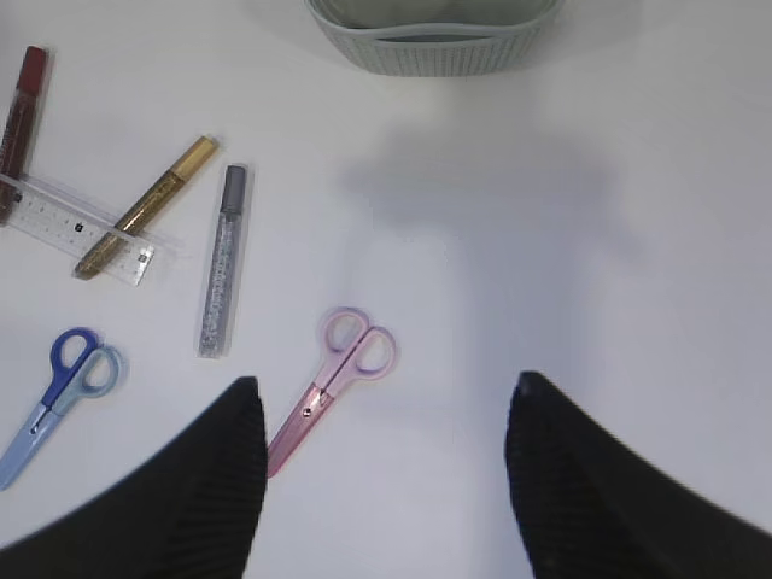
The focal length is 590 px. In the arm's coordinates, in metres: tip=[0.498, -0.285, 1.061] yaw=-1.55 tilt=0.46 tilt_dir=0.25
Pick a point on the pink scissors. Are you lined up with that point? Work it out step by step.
Pink scissors: at (333, 389)
Going straight down, the gripper lands at: (419, 313)
Error right in the image ~ -0.056 m
Error up in the image ~ -0.049 m
Image right, in the arm's axes = (cos(yaw), sin(yaw)) = (cos(-1.55), sin(-1.55)) = (0.021, -1.000)
Image up, in the arm's axes = (-sin(yaw), cos(yaw)) = (1.000, 0.021)
Move = error right * image right + error up * image up = -0.056 * (0.021, -1.000) + (-0.049) * (1.000, 0.021) = (-0.050, 0.055) m
Target = tip + move = (0.498, -0.285) + (-0.050, 0.055) = (0.448, -0.230) m
Distance to move = sqrt((-0.050)**2 + 0.055**2) = 0.074 m
Lined up (within 0.02 m)? 0.074 >= 0.02, so no
